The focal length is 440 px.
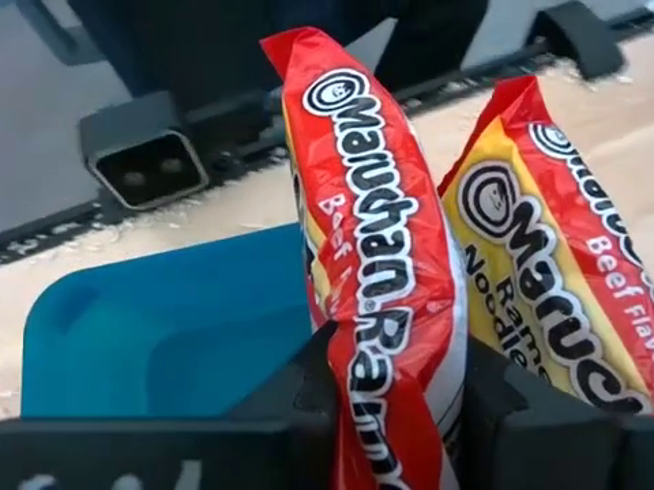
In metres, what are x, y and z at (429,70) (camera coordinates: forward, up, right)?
(0.266, 0.106, 0.063)

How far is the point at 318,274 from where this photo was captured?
90 millimetres

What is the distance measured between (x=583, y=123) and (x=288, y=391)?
0.836 ft

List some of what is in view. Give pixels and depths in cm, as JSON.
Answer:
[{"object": "red Maruchan packet", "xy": [383, 245], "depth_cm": 8.1}]

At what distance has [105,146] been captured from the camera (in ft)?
0.64

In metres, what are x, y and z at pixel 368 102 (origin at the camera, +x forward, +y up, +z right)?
(0.099, 0.032, 0.009)

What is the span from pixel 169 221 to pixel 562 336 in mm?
199

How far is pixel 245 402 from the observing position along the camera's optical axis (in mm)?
63

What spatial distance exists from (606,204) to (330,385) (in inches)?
3.13

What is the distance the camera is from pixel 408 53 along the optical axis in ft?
0.89

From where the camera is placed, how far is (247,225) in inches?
9.21

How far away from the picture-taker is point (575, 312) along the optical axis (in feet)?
0.30

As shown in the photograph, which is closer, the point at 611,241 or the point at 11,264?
the point at 611,241

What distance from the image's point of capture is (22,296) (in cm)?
22.7

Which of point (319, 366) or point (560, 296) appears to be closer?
point (319, 366)

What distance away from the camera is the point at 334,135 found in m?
0.10

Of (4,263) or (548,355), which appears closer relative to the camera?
(548,355)

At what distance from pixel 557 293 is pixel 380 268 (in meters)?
0.04
